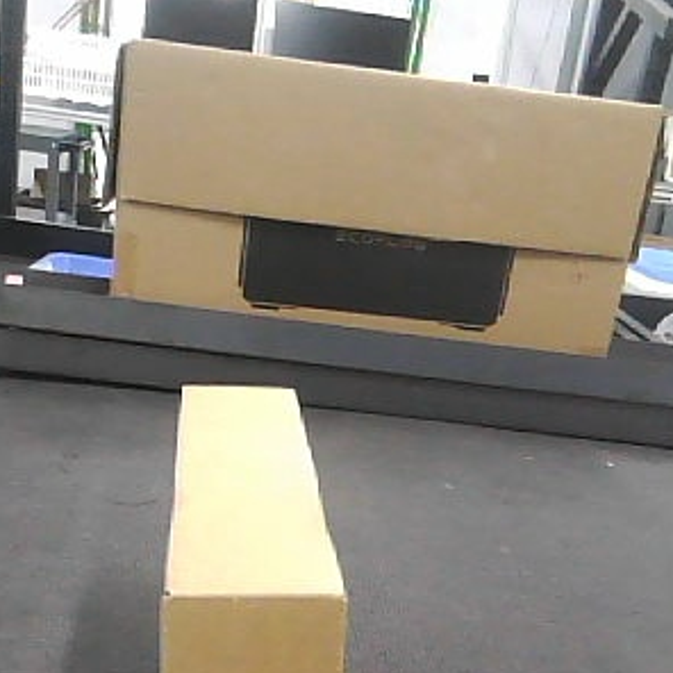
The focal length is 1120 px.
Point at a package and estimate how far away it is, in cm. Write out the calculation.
Position in the image: (248, 553)
Endpoints: (165, 589), (347, 596)
Span in the image = √((347 − 165)² + (596 − 589)²) = 182 px
Real span ≈ 5.3 cm
Depth = focal length × real span / span in the image = 1120 × 5.3 / 182 = 32.6 cm
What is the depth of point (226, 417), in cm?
47.8
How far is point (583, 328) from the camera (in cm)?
103.3
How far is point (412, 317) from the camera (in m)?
1.020
